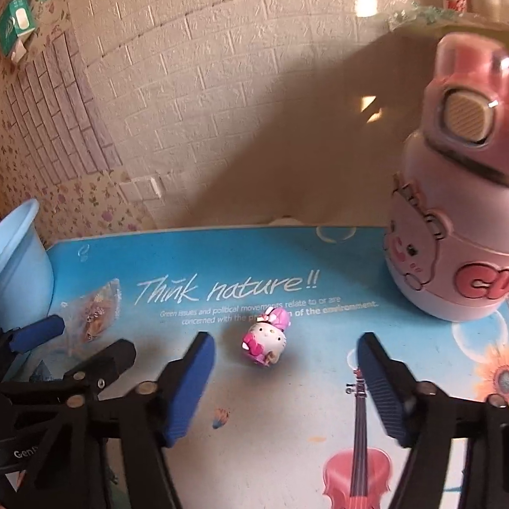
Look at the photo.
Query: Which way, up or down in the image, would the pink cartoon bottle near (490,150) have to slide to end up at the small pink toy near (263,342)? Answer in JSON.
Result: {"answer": "down"}
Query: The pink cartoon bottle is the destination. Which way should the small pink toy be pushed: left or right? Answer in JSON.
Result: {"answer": "right"}
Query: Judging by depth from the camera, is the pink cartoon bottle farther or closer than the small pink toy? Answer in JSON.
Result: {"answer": "closer"}
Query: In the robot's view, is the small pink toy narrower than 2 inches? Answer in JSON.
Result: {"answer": true}
